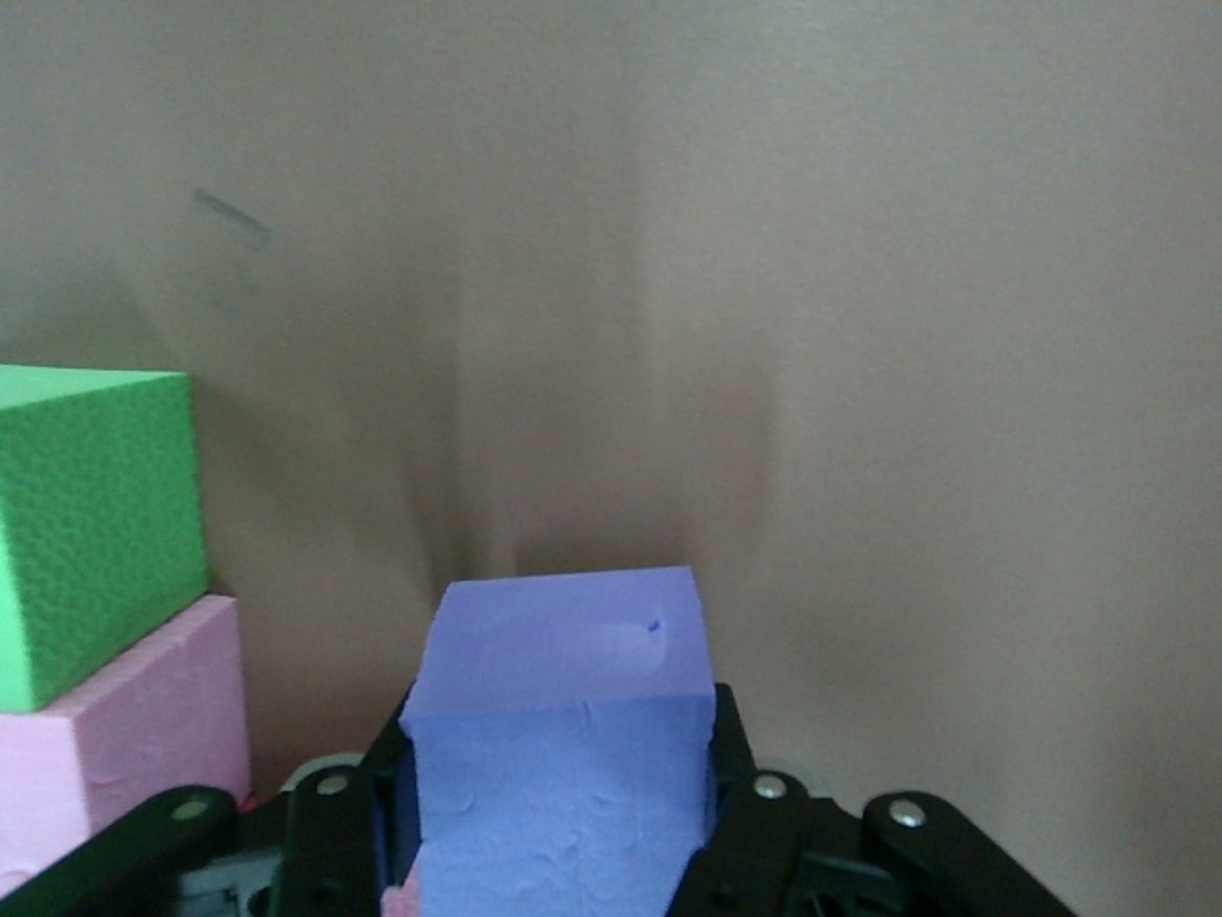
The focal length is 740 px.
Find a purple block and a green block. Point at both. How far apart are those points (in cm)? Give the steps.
Purple block: at (558, 717), depth ≈ 12.8 cm
Green block: at (104, 558), depth ≈ 15.8 cm
Difference in the image plane ≈ 10.3 cm
Depth difference = 15.8 - 12.8 = 3.0 cm
Straight-line distance = sqrt(difference in the image plane^2 + depth difference^2) = sqrt(10.3^2 + 3.0^2) = 10.7 cm
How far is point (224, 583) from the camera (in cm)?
19.7
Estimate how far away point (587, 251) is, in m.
0.173
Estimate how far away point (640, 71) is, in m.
0.164
